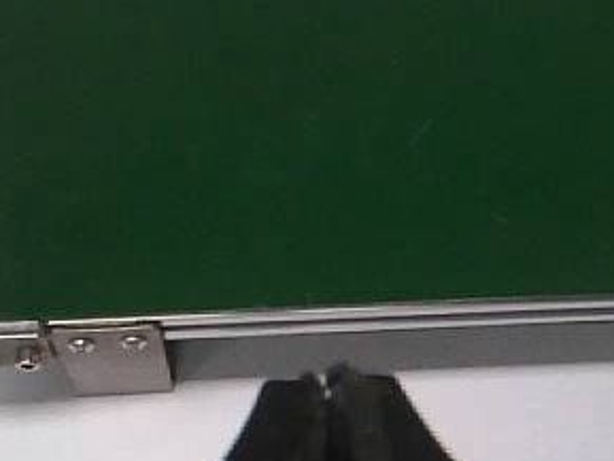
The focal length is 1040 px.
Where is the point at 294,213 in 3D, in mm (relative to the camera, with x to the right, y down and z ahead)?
(-4, -5, 331)

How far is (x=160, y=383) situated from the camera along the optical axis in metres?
0.364

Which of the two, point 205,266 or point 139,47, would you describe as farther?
point 139,47

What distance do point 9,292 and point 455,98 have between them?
0.158 m

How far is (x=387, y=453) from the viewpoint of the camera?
0.325 ft

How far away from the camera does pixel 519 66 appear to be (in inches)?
14.13

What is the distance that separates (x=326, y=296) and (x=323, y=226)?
0.94 inches

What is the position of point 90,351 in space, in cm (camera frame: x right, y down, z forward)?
(-6.7, 3.8, 32.7)

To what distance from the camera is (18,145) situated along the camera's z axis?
0.336 m

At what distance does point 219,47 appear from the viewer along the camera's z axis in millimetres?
356

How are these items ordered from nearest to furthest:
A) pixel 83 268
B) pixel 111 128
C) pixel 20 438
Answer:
1. pixel 83 268
2. pixel 111 128
3. pixel 20 438

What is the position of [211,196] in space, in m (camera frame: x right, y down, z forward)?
(-0.030, -0.011, 0.332)

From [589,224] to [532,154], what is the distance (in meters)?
0.030

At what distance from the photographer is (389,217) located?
1.089ft

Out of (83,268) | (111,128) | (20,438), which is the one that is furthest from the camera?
(20,438)

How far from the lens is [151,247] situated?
32.4 centimetres

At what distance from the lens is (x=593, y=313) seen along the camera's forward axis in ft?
1.080

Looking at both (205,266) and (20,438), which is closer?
(205,266)

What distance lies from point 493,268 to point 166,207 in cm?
10.5

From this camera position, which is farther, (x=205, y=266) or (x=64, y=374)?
(x=64, y=374)

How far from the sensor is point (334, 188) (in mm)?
336

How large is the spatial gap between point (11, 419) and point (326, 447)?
282mm
